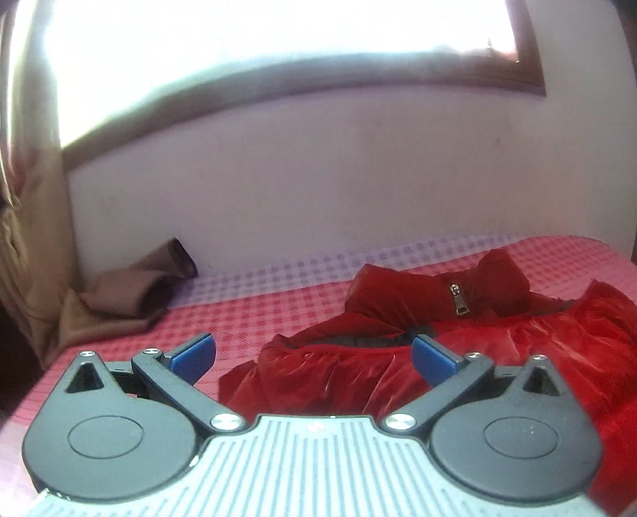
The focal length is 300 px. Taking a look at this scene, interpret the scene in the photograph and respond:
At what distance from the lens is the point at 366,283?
0.338 meters

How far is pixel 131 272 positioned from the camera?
20.13 inches

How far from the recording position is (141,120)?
0.473 m

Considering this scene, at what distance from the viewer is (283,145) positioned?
1.626 ft

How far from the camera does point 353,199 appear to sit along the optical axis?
0.528 metres

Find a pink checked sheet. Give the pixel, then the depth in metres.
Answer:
(255, 314), 0.436 metres

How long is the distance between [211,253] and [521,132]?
2.249ft

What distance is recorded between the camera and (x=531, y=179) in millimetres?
481

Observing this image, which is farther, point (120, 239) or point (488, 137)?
point (120, 239)

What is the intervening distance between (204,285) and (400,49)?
58.2cm

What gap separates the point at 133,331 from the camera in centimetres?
42.6

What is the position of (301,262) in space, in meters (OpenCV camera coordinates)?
(-0.033, -0.005, 0.566)

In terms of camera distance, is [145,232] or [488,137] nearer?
[488,137]

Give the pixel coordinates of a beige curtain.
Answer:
(28, 239)

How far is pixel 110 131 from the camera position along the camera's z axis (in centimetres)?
47.9

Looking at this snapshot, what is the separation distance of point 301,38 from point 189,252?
1.585ft

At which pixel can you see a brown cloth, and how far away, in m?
(131, 286), 0.467 m

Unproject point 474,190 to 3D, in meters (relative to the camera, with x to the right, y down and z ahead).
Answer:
(0.299, -0.144, 0.504)

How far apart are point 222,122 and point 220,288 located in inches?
12.22

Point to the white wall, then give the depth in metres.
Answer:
[319, 191], 0.526 metres

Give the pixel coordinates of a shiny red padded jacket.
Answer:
(518,350)
